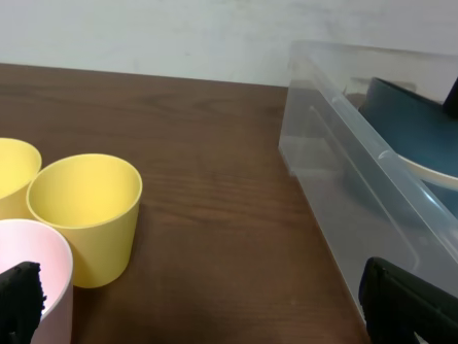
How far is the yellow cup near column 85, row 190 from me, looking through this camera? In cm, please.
27.4 centimeters.
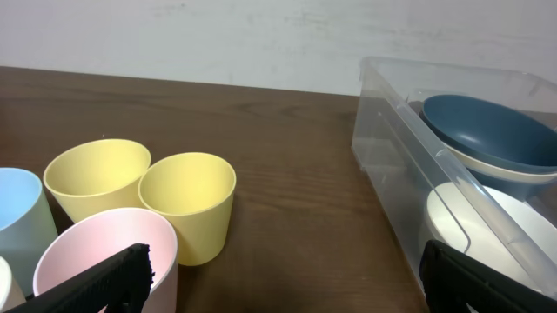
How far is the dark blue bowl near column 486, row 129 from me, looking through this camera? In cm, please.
40.5 centimeters.
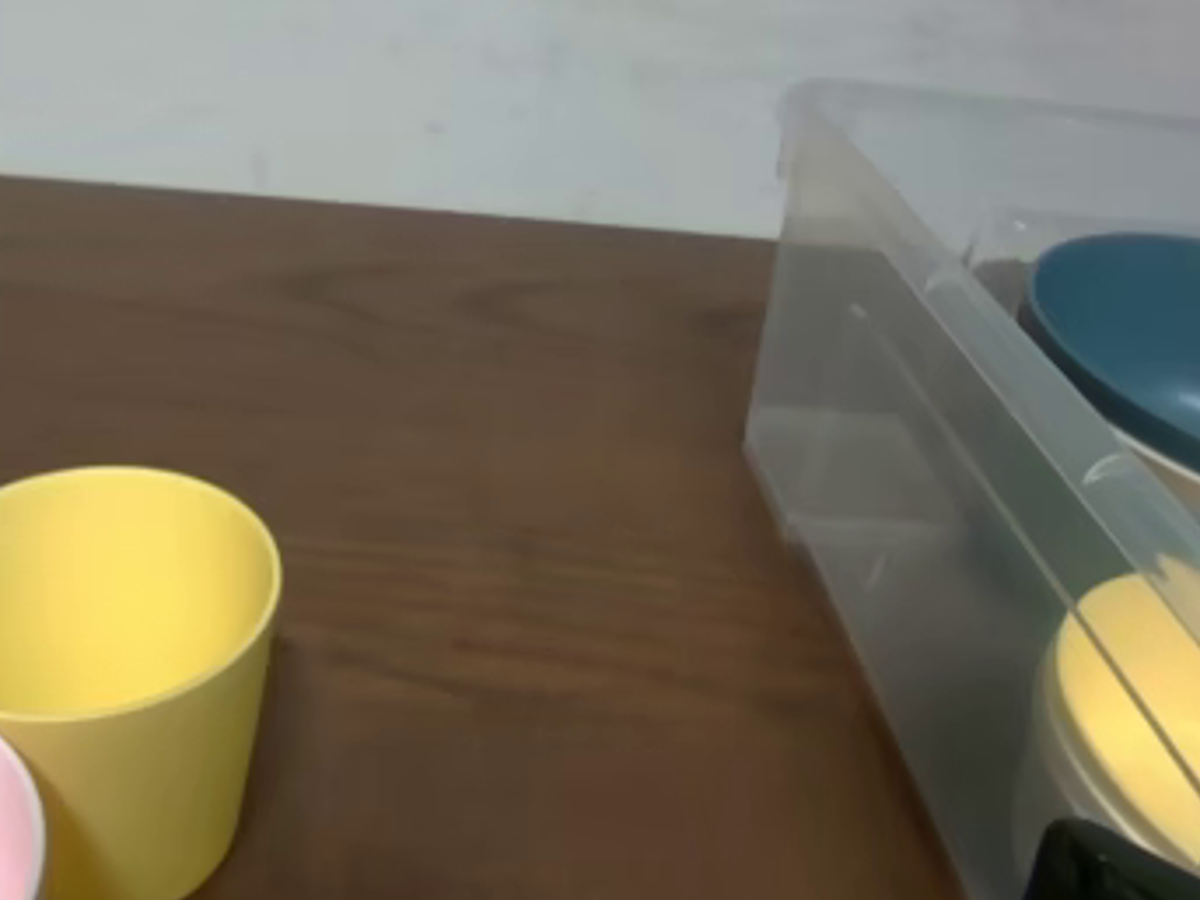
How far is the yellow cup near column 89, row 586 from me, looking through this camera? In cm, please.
27.3 centimeters.
